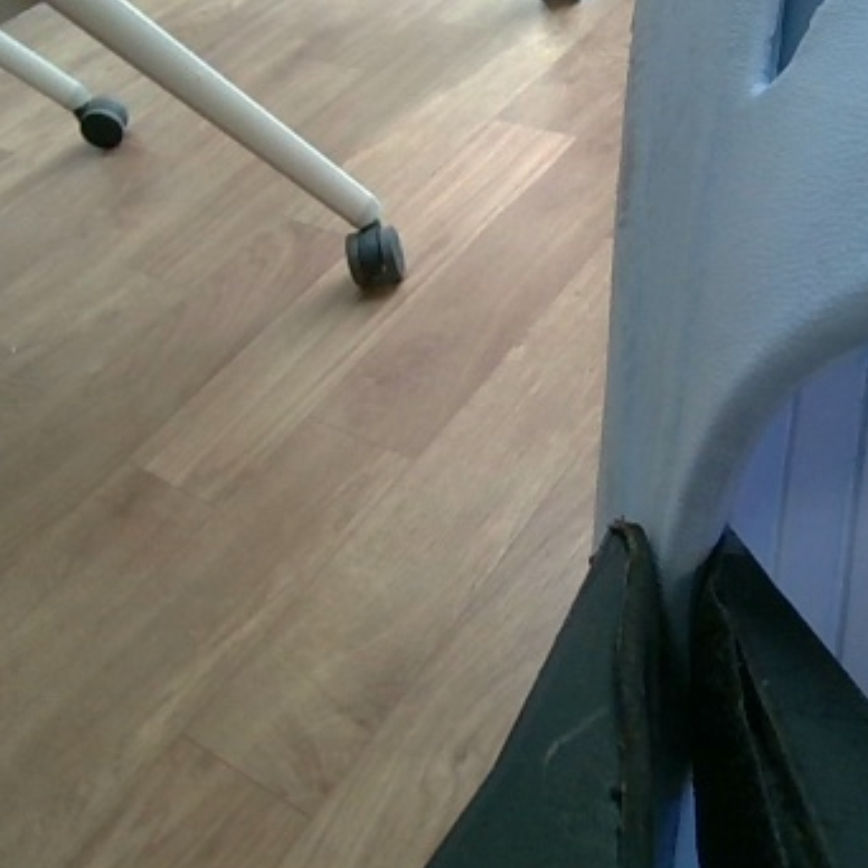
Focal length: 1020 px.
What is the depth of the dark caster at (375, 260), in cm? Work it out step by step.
True size: about 5.8 cm
Edges: (369, 225), (381, 287)
Apparent size = sqrt((381 - 369)^2 + (287 - 225)^2) = 63 px
Depth = focal length * true size / apparent size = 1020 * 5.8 / 63 = 93.9 cm
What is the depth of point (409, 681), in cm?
63.4
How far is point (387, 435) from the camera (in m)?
0.802
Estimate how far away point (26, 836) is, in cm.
60.5
